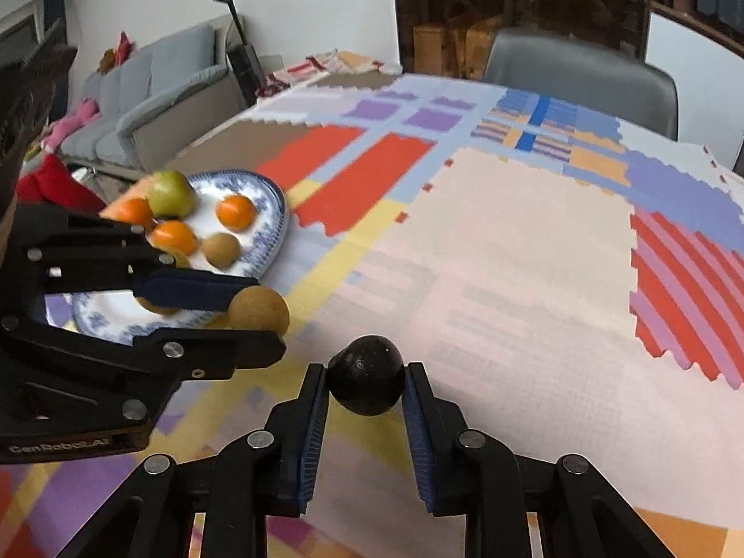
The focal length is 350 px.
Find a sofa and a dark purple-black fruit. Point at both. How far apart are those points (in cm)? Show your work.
Sofa: pixel (155, 99), depth: about 139.9 cm
Dark purple-black fruit: pixel (368, 380), depth: about 10.5 cm
Difference across the image: about 144.9 cm
Depth difference = 139.9 - 10.5 = 129.4 cm
Straight-line distance = sqrt(difference across the image^2 + depth difference^2) = sqrt(144.9^2 + 129.4^2) = 194.3 cm
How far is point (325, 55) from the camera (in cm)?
143.9
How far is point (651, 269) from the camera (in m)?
0.209
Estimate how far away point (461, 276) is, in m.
0.225
